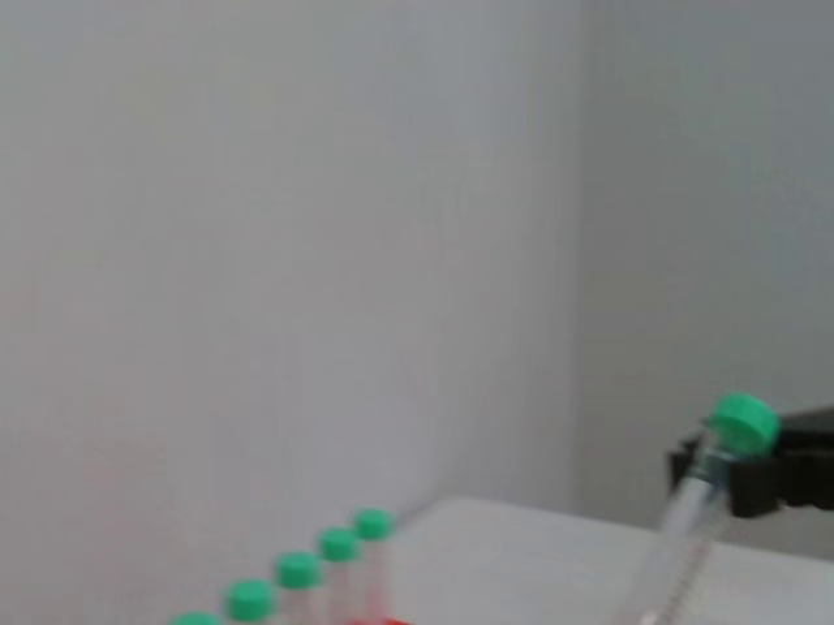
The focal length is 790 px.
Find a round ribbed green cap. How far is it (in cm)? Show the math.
Position in the image: (296, 569)
Opposite edges: (274, 570), (321, 570)
Size in pixels = 321 − 274 = 47 px
Real size ≈ 2.2 cm
Depth = focal length × real size ÷ size in pixels = 790 × 2.2 ÷ 47 = 37.0 cm
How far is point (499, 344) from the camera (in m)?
0.909
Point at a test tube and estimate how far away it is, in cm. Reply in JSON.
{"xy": [336, 541], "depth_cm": 41.2}
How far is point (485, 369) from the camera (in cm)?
88.2
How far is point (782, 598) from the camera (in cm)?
63.1
